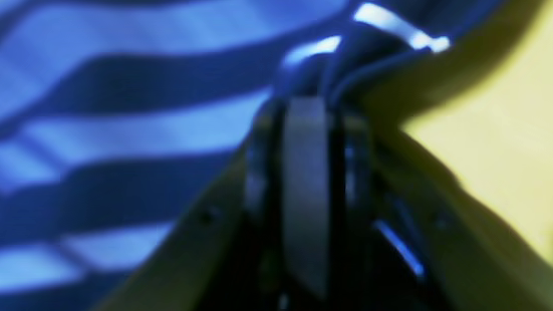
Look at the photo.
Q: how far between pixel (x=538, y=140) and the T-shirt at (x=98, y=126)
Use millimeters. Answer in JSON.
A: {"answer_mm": 109}
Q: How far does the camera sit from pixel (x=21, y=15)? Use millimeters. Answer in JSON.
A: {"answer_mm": 159}
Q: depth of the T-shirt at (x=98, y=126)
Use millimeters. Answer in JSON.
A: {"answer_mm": 149}
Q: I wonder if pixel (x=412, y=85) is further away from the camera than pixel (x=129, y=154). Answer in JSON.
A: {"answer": false}
